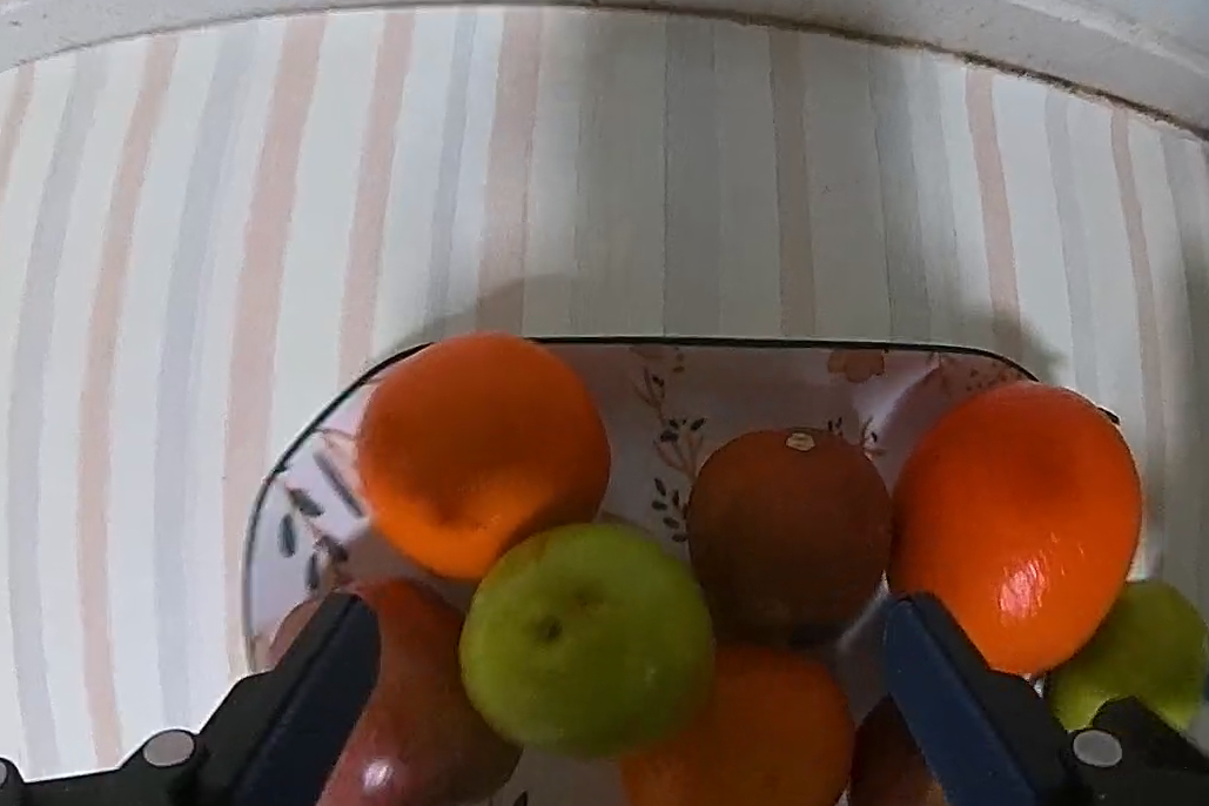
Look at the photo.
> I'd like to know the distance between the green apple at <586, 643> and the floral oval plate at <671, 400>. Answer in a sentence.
The floral oval plate at <671, 400> lies at a distance from the green apple at <586, 643> of about 9.2 cm.
